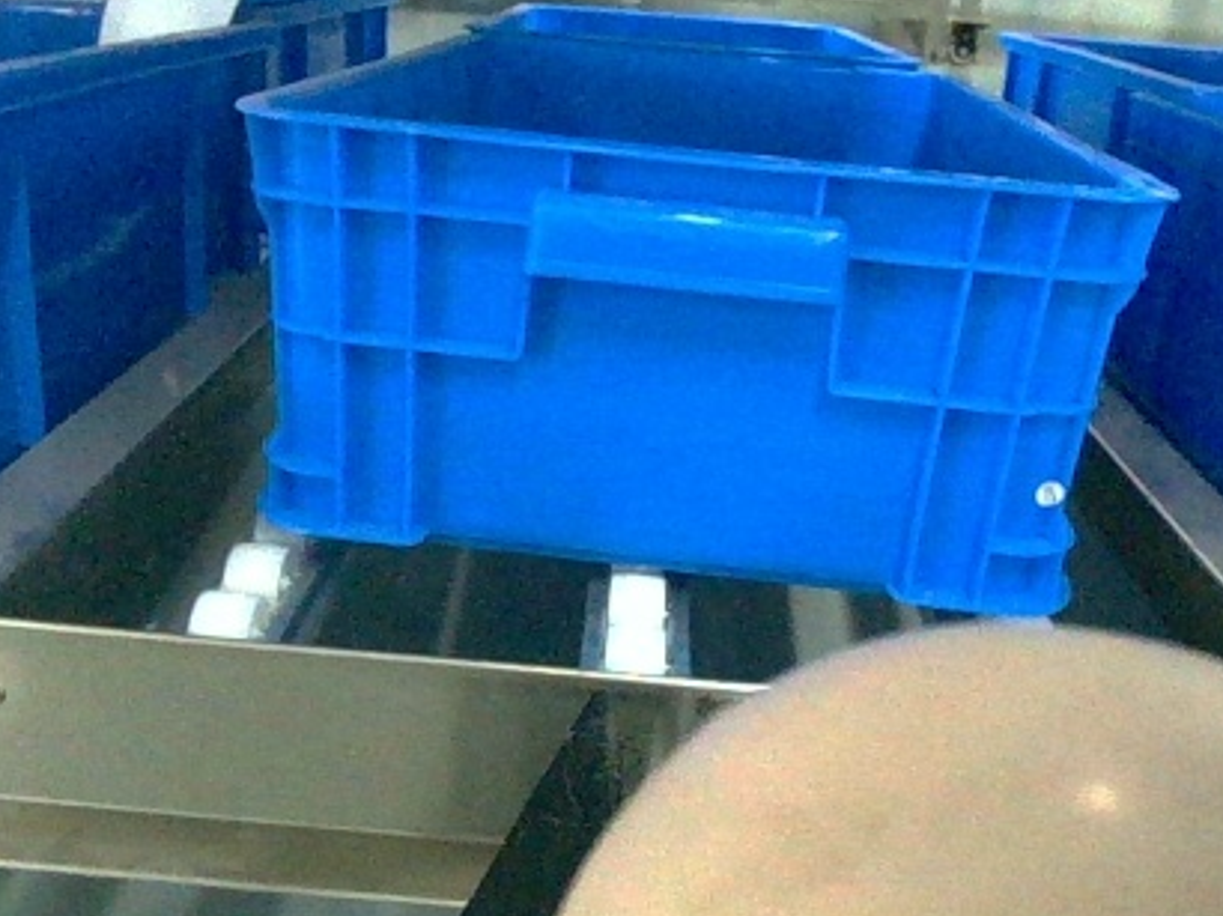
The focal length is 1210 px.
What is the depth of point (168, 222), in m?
0.61
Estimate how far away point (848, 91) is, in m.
0.79
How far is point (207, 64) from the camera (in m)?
0.64
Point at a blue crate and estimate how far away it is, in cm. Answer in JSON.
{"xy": [780, 326], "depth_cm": 40.8}
